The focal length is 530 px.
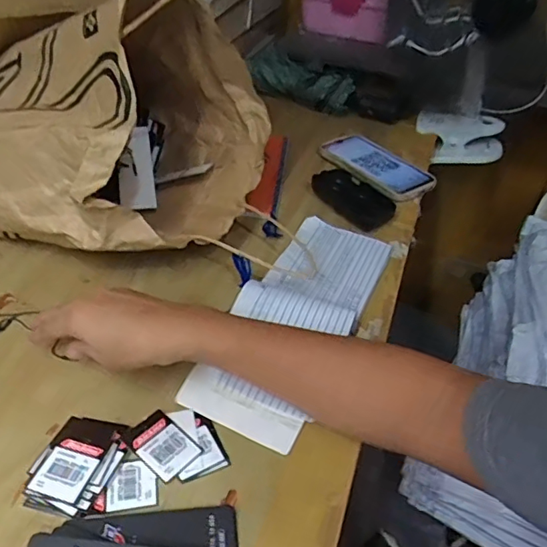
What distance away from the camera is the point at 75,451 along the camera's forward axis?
36.9cm

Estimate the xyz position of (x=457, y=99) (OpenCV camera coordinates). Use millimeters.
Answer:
(298, -281, 860)

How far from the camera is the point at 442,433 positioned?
364 mm

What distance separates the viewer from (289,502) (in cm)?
36.5

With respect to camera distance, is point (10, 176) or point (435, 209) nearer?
point (10, 176)

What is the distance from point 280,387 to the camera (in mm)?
378

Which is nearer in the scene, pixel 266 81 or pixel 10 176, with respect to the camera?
pixel 10 176

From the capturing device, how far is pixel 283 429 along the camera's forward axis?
405 millimetres

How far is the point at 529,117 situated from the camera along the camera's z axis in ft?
2.71

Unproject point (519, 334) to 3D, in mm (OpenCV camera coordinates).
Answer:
(331, 82, 712)

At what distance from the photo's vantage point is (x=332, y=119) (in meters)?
0.84

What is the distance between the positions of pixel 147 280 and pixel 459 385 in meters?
0.32

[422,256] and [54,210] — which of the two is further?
[422,256]

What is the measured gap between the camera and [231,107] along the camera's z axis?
585mm

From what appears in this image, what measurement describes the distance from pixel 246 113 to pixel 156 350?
1.027 ft

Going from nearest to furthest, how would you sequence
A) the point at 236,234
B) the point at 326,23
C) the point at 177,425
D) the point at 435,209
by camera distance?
the point at 177,425 → the point at 236,234 → the point at 326,23 → the point at 435,209

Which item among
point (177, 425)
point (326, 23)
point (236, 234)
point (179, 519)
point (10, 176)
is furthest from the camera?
point (326, 23)

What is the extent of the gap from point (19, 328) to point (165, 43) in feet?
1.02

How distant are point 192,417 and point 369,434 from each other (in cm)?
13.5

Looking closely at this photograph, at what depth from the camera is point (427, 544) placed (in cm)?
95.7

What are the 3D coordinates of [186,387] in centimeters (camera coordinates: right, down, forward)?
(-7.0, 9.1, 42.5)

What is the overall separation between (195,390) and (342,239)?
0.801 feet

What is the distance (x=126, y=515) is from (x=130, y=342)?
114 millimetres
